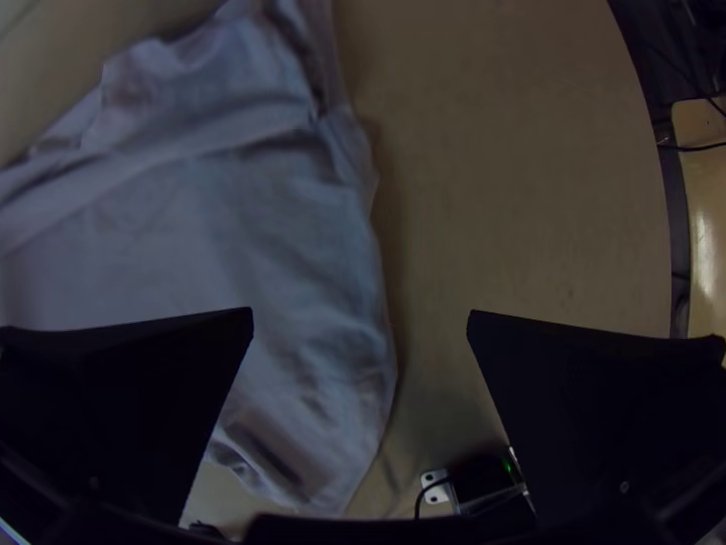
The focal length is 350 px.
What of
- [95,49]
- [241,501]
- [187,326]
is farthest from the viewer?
[241,501]

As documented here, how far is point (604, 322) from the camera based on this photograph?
0.27 metres

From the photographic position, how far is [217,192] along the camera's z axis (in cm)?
24.4

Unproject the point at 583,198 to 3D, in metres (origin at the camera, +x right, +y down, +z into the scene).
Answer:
(0.189, -0.058, 0.248)

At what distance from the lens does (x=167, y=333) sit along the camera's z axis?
0.215 ft

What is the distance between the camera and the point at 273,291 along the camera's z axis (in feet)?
0.85

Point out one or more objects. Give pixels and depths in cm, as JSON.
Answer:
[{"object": "shirt", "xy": [281, 253], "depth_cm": 25.5}]

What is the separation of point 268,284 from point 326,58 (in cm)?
17.8

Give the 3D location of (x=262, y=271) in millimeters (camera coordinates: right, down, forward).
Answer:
(-76, 1, 258)

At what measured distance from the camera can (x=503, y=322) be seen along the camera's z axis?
3.45 inches

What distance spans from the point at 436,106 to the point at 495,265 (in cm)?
13.1

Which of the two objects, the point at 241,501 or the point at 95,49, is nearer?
the point at 95,49

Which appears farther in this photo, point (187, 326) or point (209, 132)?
point (209, 132)

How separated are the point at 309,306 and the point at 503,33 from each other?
0.901 feet

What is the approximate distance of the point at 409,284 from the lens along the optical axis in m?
0.26

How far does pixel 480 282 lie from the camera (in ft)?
0.86

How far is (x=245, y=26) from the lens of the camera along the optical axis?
0.21 meters

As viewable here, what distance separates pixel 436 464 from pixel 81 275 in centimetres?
39.3
